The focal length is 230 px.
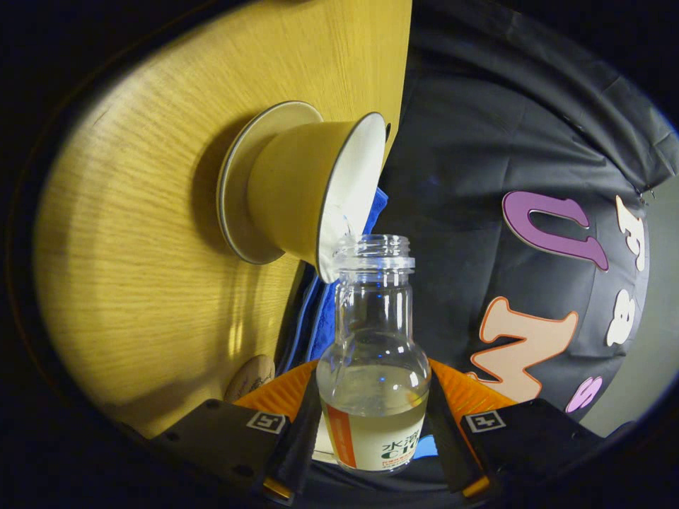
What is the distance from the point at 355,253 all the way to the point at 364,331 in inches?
1.47

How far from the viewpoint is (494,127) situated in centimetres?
45.8

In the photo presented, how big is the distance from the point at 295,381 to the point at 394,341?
58 millimetres

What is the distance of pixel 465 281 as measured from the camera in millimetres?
427

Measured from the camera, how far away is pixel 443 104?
498 mm

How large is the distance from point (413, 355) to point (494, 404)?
48 millimetres

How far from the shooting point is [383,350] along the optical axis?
85 mm

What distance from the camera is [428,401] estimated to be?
0.08m

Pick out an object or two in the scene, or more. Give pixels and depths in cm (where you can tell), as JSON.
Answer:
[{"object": "round coaster", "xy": [250, 377]}, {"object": "blue cloth", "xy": [323, 319]}, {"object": "bottle", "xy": [373, 367], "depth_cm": 8.2}, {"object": "yellow teacup", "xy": [305, 194]}]

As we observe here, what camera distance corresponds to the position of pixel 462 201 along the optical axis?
471 millimetres

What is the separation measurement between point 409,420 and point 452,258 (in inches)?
17.36

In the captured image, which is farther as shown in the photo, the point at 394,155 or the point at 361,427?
the point at 394,155

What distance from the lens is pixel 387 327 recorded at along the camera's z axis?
0.09m

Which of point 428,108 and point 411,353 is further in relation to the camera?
point 428,108

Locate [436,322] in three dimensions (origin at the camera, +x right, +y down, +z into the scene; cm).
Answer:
(20.2, 16.5, 42.7)

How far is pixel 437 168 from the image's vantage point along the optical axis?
20.05 inches

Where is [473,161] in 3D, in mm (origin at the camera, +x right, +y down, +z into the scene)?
(352, -296, 483)

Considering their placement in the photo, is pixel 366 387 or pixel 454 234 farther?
pixel 454 234
